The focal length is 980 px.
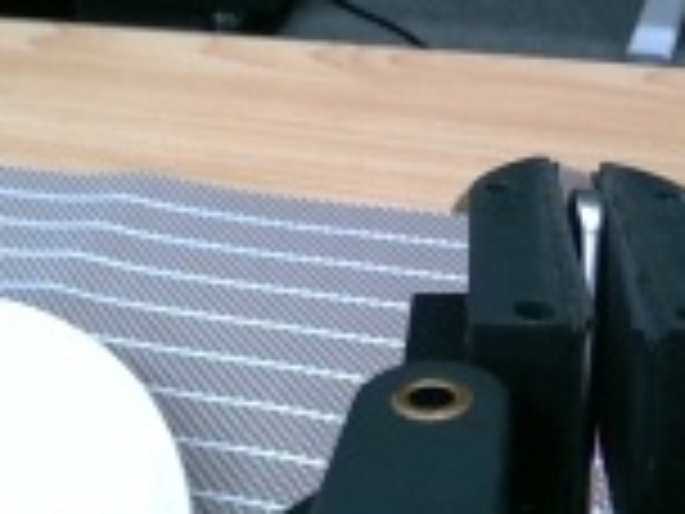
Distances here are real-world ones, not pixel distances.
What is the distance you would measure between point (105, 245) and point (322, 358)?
85mm

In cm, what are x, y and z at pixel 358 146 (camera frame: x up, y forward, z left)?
(3.6, 31.8, -0.6)

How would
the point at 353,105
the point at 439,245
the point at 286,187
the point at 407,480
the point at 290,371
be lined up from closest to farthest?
the point at 407,480 < the point at 290,371 < the point at 439,245 < the point at 286,187 < the point at 353,105

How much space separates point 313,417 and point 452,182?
0.09 meters

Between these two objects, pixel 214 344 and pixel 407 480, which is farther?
pixel 214 344

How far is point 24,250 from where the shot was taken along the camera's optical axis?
30.7 cm

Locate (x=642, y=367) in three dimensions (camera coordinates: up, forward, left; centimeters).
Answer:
(-0.9, 7.5, -2.3)

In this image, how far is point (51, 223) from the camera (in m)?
0.32

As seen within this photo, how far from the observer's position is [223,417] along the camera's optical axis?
0.805 ft

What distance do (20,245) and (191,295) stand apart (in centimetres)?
6.3

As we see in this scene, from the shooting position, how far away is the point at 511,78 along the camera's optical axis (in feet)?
1.09

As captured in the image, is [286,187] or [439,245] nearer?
[439,245]

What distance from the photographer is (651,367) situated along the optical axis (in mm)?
73

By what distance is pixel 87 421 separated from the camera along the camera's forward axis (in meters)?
0.23

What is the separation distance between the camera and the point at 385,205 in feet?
0.96

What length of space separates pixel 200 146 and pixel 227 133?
10mm

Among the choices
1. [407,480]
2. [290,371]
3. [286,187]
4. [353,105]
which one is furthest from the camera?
[353,105]

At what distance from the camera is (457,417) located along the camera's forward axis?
0.07m

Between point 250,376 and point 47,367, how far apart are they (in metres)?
0.05

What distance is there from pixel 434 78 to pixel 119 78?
119 millimetres

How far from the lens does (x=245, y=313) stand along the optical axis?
271 millimetres

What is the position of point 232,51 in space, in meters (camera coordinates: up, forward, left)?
(0.078, 0.376, 0.041)

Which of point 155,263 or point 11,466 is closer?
point 11,466
